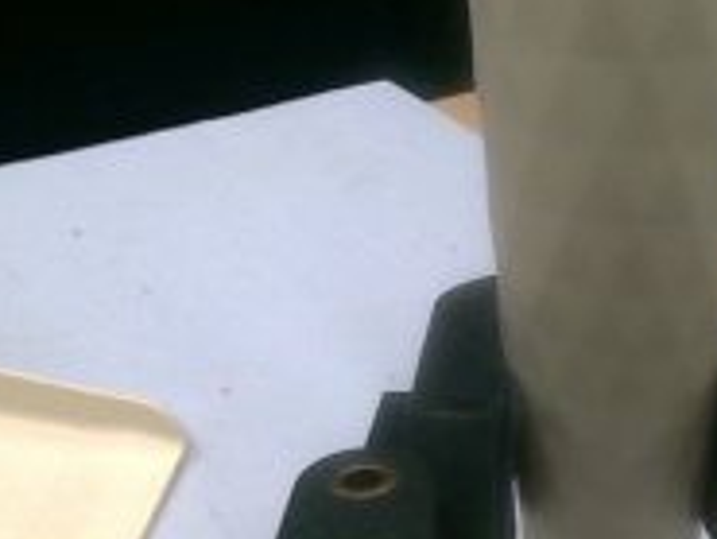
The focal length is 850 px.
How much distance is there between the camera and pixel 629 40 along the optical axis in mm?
61

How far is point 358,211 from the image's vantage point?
39.8cm

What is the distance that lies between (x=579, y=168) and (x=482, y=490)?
0.031m

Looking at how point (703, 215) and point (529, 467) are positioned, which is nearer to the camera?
point (703, 215)

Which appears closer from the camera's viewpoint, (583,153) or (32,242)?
(583,153)

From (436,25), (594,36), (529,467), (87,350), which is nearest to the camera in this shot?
(594,36)

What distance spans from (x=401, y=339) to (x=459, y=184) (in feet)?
0.410

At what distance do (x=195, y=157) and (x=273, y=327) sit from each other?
14.3 centimetres

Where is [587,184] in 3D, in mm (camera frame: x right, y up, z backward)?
(19, 7, -68)

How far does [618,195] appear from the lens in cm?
6.8

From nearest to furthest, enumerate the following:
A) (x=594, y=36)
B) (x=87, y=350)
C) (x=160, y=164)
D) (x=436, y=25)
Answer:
1. (x=594, y=36)
2. (x=87, y=350)
3. (x=160, y=164)
4. (x=436, y=25)

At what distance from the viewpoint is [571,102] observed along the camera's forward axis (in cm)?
6.5

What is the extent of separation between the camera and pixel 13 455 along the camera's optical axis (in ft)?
0.901

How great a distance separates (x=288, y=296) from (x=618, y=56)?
0.286m

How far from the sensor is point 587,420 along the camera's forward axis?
0.081 m

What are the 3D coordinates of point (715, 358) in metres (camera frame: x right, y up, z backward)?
(0.035, -0.009, -0.079)

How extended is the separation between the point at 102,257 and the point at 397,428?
11.85 inches

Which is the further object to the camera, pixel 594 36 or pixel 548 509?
pixel 548 509

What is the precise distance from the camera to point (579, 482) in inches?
3.37

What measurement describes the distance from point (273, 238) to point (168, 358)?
85 millimetres

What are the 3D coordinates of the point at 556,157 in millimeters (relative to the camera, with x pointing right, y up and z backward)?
(16, 9, -69)

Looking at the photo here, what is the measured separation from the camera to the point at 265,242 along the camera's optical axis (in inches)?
14.74

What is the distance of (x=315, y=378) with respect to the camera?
0.993 ft
